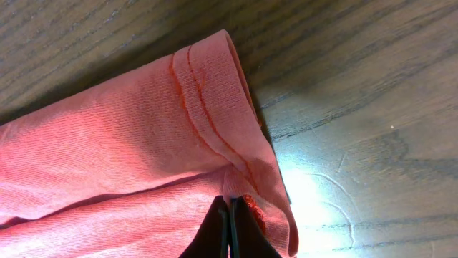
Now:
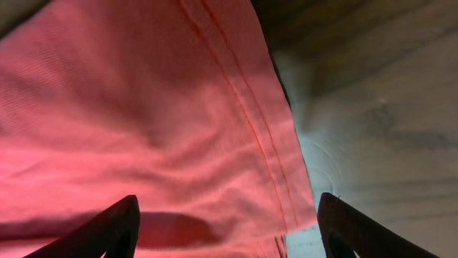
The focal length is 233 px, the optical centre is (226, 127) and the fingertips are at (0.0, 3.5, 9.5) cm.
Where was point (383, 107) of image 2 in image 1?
[393, 133]
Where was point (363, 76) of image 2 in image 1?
[367, 101]
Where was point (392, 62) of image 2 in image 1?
[395, 86]
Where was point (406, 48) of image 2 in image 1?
[407, 72]
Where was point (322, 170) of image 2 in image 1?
[335, 204]
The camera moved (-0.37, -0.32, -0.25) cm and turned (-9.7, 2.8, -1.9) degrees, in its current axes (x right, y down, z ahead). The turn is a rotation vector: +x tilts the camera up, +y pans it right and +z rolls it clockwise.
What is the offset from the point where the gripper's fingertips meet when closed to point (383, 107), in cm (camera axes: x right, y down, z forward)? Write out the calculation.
In image 1: (393, 133)
Lens distortion: small
Without the rotation = (393, 133) rotated by (9.7, -2.8, 1.9) degrees = (378, 99)
Disparity in y = 99 - 107 = -8 px, too small to triangulate
Estimated depth ≈ 10.3 cm
Right of the camera = (x - centre x) * depth / focal length = (383 - 226) * 10.3 / 233 = 6.9 cm
Down from the camera = (y - centre y) * depth / focal length = (107 - 127) * 10.3 / 233 = -0.9 cm
From the fingertips = (right, down, depth) - fingertips = (6.9, -0.9, 10.3) - (0.0, 3.5, 9.5) = (6.9, -4.4, 0.8) cm
Would the fingertips close on that exact spot? no
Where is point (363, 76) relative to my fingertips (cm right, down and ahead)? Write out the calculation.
In image 1: (367, 101)
Lens distortion: small
Without the rotation = (367, 101) rotated by (9.7, -2.8, 1.9) degrees = (357, 66)
Disparity in y = 66 - 76 = -10 px
Pixels from centre = 66 - 127 = -61 px
Depth = (focal length * move down - pixels from centre * move ahead) / disparity = (233 * (-0.32) - (-61) * (-0.25)) / (-10) = (-74.56 - 15.25) / (-10) = -89.81 / (-10) = 9.0 cm
Right of the camera = (x - centre x) * depth / focal length = (363 - 226) * 9.0 / 233 = 5.3 cm
Down from the camera = (y - centre y) * depth / focal length = (76 - 127) * 9.0 / 233 = -2.0 cm
From the fingertips = (right, down, depth) - fingertips = (5.3, -2.0, 9.0) - (0.0, 3.5, 9.5) = (5.3, -5.5, -0.5) cm
Would the fingertips close on that exact spot? no
